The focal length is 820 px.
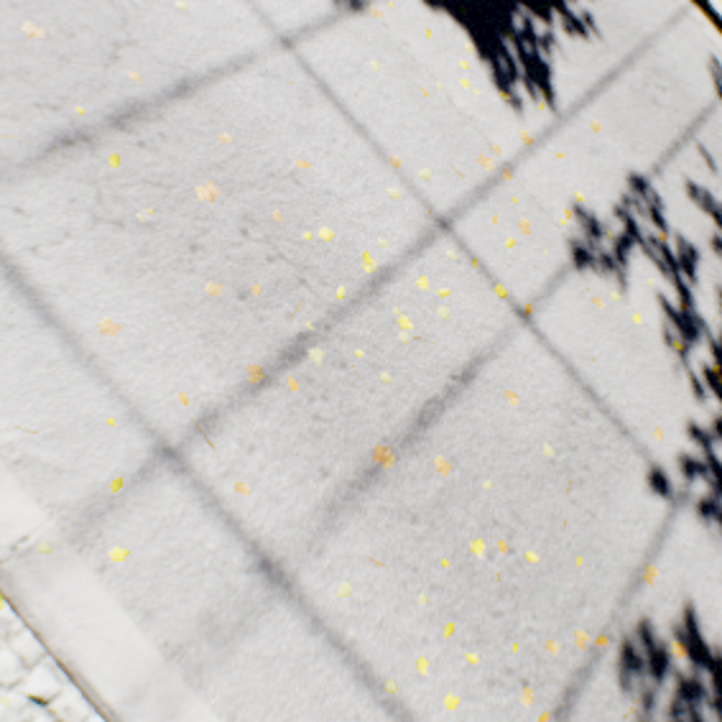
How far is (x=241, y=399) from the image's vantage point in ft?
15.8

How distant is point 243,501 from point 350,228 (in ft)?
6.66

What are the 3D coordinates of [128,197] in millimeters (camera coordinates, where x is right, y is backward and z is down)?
(-1404, -4880, -1006)

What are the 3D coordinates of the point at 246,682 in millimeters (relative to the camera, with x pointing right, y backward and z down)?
(-582, -4349, 1609)

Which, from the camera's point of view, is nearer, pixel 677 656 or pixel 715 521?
pixel 677 656

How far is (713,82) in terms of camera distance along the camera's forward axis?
8.53m

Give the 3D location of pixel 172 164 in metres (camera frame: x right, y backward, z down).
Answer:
(-1.20, -5.09, -1.27)

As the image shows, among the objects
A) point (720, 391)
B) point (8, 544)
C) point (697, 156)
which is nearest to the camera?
point (8, 544)

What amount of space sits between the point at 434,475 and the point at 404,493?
263 mm

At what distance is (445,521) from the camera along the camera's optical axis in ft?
17.1

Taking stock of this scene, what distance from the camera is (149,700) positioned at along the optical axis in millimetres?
4112

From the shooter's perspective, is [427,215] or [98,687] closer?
[98,687]

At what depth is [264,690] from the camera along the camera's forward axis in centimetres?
438

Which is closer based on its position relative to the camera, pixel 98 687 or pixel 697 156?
pixel 98 687

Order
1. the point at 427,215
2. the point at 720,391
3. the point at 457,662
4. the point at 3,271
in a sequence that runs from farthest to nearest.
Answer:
the point at 720,391 > the point at 427,215 > the point at 457,662 > the point at 3,271

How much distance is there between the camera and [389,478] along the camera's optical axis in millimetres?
5112

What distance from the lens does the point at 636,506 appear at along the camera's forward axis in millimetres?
5990

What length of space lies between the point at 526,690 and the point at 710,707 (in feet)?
4.98

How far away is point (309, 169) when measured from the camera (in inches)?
220

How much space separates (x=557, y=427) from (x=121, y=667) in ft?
10.7

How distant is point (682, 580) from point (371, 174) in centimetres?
364

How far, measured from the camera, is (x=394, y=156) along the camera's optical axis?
5988mm

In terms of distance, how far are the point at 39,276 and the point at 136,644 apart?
198 cm
